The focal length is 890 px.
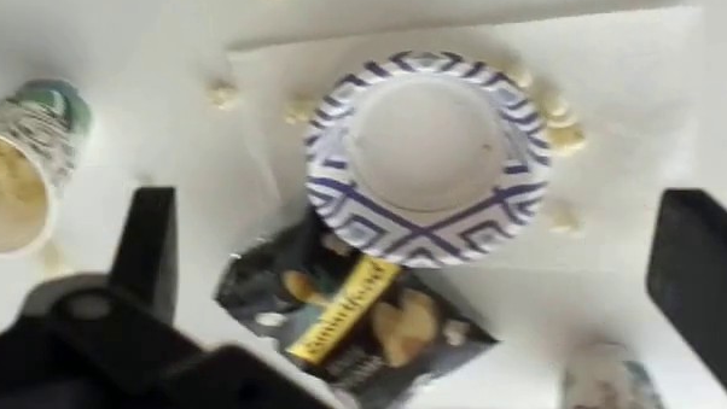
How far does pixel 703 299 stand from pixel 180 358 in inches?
3.58

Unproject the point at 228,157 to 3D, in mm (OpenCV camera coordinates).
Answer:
(-97, -34, 626)

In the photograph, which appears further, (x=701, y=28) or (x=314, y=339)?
(x=314, y=339)

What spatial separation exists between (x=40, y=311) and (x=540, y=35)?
0.48m

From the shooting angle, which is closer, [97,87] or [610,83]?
[610,83]

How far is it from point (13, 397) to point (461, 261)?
1.619ft

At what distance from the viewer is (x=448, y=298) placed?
64.7 centimetres

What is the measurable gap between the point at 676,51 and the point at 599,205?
11.0 centimetres

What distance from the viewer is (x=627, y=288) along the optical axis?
63.1cm

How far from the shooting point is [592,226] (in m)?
0.61

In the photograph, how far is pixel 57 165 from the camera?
1.745 feet

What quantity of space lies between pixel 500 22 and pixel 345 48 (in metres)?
0.10

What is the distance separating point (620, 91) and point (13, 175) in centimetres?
39.3

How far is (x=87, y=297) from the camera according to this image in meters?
0.11

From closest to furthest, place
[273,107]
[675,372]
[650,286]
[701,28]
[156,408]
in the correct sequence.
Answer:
[156,408]
[650,286]
[701,28]
[273,107]
[675,372]

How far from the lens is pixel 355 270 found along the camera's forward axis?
0.60m

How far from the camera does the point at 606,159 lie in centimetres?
58.7

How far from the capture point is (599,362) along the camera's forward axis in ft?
2.13

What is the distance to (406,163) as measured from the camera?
0.60 metres

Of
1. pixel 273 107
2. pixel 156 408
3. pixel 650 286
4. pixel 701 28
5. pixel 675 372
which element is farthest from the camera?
pixel 675 372

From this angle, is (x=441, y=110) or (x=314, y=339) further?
(x=314, y=339)

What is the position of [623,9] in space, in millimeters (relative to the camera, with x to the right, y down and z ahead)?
(153, -117, 543)

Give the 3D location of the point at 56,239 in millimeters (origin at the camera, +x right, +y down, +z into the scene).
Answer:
(-242, 28, 679)
